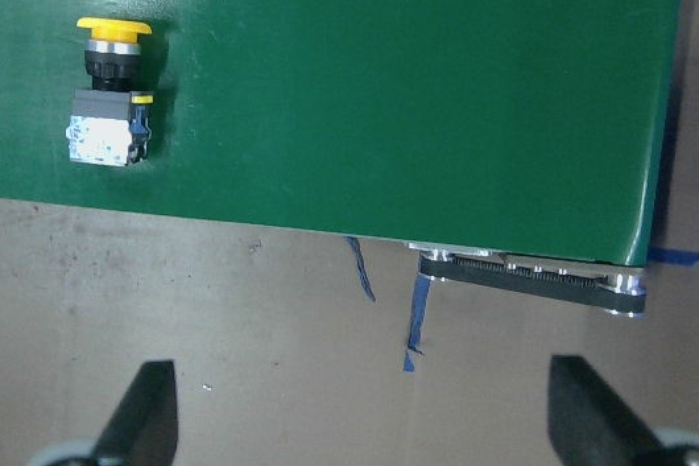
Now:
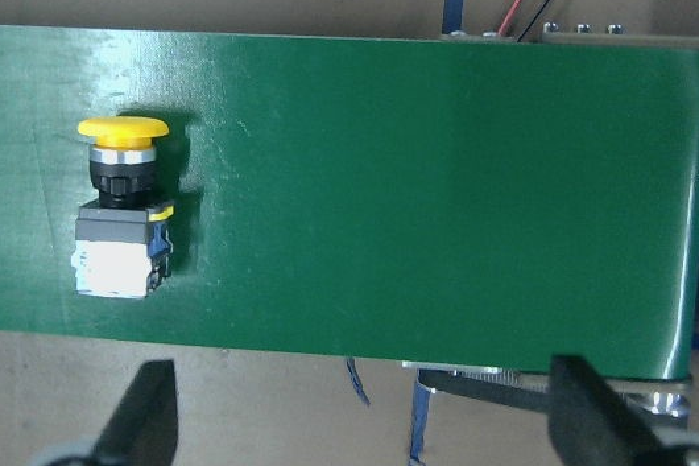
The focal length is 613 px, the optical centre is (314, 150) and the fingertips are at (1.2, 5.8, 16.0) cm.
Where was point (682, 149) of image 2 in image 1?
[648, 71]
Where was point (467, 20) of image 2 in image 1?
out of view
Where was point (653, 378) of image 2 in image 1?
[617, 263]
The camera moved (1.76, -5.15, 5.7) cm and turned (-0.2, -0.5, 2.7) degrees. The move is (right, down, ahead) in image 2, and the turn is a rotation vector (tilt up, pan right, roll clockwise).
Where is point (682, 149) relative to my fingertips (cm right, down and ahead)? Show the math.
Match in image 1: (648, 71)
Lens distortion: small
Without the rotation = (648, 71) rotated by (0.2, 0.5, -2.7) degrees = (651, 53)
Disparity in y = 53 - 149 = -96 px
Pixels from centre = 53 - 150 = -97 px
Depth = (focal length × move down - pixels from centre × move ahead) / disparity = (613 × (-5.15) - (-97) × 5.7) / (-96) = (-3156.95 - (-552.9)) / (-96) = -2604.05 / (-96) = 27.1 cm
Right of the camera = (x - centre x) × depth / focal length = (682 - 314) × 27.1 / 613 = 16.3 cm
Down from the camera = (y - centre y) × depth / focal length = (149 - 150) × 27.1 / 613 = 0.0 cm
From the fingertips = (right, down, depth) - fingertips = (16.3, 0.0, 27.1) - (1.2, 5.8, 16.0) = (15.1, -5.8, 11.1) cm
Between the fingers? no
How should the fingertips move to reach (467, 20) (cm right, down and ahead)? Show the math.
Match in image 1: out of view, so can't triangulate
Depth ≈ 34.3 cm
Right of the camera = (x - centre x) × depth / focal length = (467 - 314) × 34.3 / 613 = 8.6 cm
Down from the camera = (y - centre y) × depth / focal length = (20 - 150) × 34.3 / 613 = -7.3 cm
From the fingertips = (right, down, depth) - fingertips = (8.6, -7.3, 34.3) - (1.2, 5.8, 16.0) = (7.4, -13.1, 18.3) cm
Between the fingers? no
